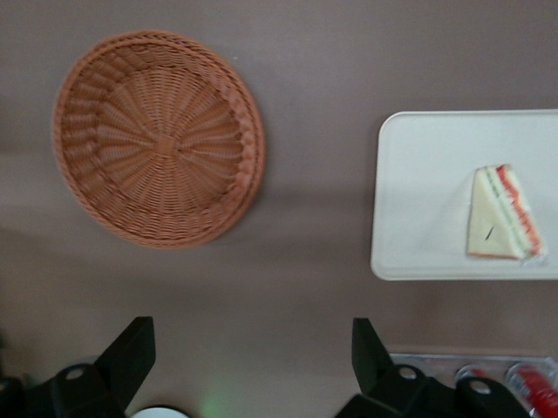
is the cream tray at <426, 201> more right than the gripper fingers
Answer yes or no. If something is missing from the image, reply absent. yes
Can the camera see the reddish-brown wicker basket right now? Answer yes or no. yes
